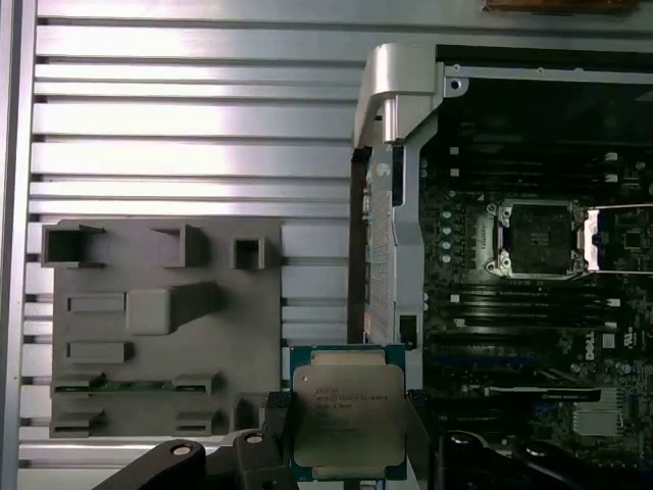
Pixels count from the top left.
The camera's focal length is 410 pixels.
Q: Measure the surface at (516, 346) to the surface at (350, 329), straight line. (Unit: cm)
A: 15.7 centimetres.
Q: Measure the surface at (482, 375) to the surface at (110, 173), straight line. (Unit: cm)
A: 39.5 centimetres.
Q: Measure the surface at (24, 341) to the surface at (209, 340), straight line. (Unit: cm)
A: 18.5 centimetres.
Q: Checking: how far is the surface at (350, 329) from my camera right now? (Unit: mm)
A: 382 millimetres.
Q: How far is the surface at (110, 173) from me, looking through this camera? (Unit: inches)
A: 15.8 inches.
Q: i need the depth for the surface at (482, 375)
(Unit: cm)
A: 33.5 centimetres.
